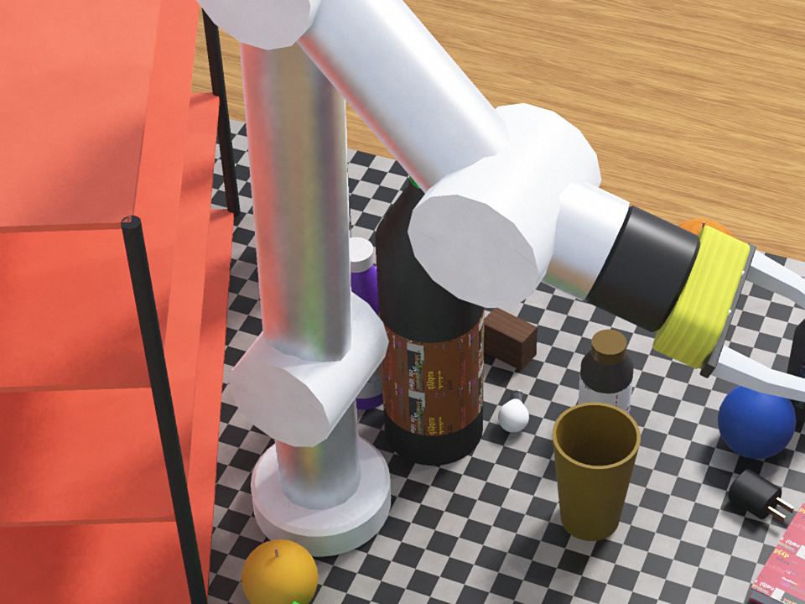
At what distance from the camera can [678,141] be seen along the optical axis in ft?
10.093

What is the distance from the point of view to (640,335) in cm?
166.5

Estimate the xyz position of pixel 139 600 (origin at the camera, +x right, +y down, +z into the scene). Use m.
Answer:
(-0.215, 0.244, 1.458)

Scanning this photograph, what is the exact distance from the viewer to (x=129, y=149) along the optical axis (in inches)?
46.14

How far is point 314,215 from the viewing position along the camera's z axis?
1.250m

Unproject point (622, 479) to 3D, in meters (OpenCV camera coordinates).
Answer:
(0.178, 0.143, 1.437)

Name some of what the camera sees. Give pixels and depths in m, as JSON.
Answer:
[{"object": "bulb", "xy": [514, 413], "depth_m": 1.566}, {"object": "ball", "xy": [755, 423], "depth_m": 1.510}]

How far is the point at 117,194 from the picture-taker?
114.1cm

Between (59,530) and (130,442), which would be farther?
(59,530)

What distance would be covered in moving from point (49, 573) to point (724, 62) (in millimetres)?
2067

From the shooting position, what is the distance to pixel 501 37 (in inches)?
129.99

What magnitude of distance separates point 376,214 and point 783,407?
481mm

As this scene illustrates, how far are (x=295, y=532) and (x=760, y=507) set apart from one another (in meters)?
0.389

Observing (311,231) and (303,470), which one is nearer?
(311,231)

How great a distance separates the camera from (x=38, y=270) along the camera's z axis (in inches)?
51.50

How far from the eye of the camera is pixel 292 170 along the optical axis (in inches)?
47.92

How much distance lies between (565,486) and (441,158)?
438mm

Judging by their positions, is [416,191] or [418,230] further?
[416,191]
